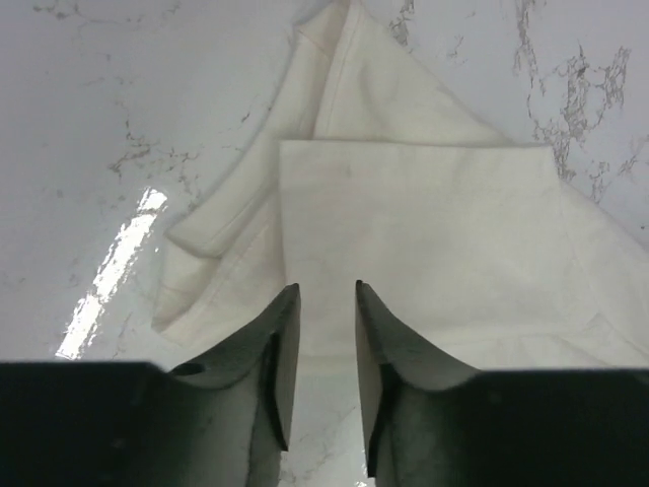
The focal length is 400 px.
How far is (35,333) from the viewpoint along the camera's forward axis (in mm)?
209

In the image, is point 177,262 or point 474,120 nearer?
point 177,262

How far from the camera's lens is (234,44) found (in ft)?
0.753

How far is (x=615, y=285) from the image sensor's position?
1.026 feet

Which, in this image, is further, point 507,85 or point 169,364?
point 507,85

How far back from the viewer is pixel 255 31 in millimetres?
232

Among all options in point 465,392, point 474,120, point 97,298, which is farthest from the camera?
point 474,120

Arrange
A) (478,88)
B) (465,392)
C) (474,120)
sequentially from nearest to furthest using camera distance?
(465,392), (474,120), (478,88)

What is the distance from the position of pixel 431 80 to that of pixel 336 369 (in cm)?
19.3

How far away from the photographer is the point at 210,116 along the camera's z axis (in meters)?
0.228

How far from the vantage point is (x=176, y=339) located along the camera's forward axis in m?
0.230

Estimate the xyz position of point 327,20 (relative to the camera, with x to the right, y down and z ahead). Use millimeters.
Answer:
(-2, -138, 243)

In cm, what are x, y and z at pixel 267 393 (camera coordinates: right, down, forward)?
(-1.2, 2.8, 7.4)

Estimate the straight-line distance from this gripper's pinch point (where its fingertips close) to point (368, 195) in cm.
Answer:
11.7

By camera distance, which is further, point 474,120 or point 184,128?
point 474,120

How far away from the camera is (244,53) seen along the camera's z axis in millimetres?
231

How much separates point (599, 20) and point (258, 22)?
0.273 m

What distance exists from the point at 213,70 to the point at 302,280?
133 millimetres

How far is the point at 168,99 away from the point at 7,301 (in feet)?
0.447

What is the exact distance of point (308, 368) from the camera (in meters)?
0.256

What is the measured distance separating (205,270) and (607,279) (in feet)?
0.985

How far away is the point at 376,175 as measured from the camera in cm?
25.4

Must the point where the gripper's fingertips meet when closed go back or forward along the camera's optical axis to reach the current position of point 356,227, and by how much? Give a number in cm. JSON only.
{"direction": "forward", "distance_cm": 10.1}

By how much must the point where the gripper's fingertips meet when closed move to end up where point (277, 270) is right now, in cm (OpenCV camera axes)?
(-3.0, -0.4, 8.8)

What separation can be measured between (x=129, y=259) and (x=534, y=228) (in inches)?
10.59

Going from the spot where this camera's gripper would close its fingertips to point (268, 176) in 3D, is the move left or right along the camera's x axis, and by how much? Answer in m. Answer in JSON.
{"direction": "left", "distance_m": 0.035}

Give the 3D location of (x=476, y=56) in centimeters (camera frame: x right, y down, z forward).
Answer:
(10.4, -13.4, 28.0)
